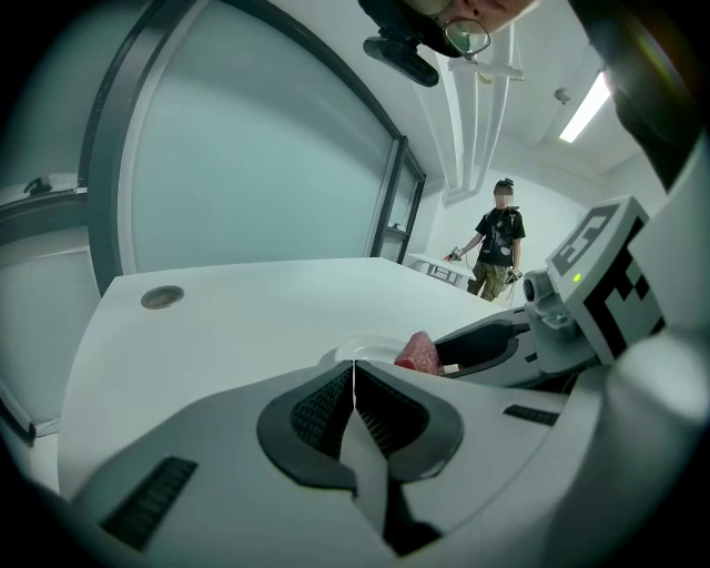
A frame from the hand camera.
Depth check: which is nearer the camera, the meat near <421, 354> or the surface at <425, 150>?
The meat near <421, 354>.
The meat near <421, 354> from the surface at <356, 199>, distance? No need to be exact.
1254 mm.
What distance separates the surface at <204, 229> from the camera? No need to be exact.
493 mm.
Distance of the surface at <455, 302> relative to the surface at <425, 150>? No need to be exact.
1646 mm.
